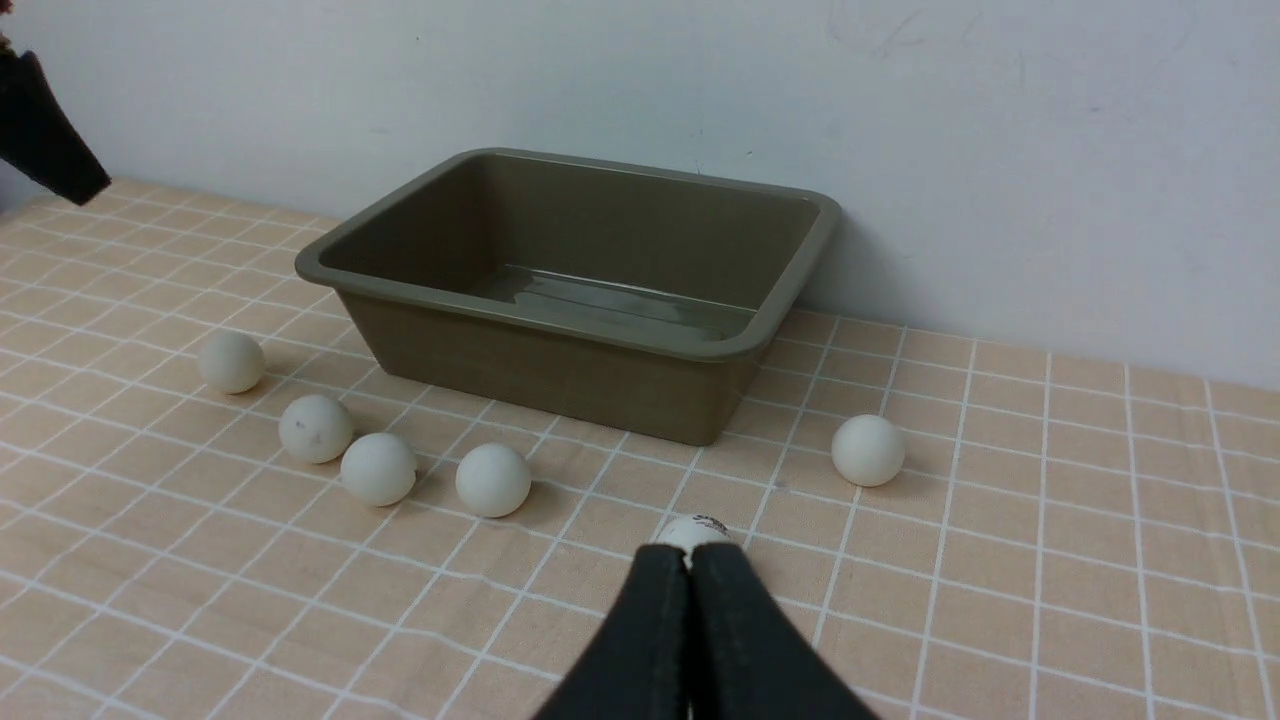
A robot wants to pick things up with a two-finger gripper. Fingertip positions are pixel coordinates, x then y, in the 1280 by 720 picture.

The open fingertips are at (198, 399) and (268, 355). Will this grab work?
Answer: Yes

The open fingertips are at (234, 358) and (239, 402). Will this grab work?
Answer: Yes

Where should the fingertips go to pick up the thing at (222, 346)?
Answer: [[181, 386], [288, 370]]

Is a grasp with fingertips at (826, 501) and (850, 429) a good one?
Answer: Yes

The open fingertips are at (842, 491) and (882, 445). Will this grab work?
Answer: Yes

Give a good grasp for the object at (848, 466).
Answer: [[811, 457], [917, 487]]

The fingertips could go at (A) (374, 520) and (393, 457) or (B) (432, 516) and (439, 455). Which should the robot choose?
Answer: A

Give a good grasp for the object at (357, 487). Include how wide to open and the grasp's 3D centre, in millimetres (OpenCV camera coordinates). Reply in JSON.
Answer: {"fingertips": [[309, 492], [454, 483]], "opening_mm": 80, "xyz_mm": [-156, 63, 510]}

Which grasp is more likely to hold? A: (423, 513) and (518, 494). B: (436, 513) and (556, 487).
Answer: B

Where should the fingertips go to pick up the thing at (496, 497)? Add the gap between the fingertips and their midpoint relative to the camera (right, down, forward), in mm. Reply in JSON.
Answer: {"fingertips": [[425, 498], [569, 494]], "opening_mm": 79, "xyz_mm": [-90, 67, 502]}

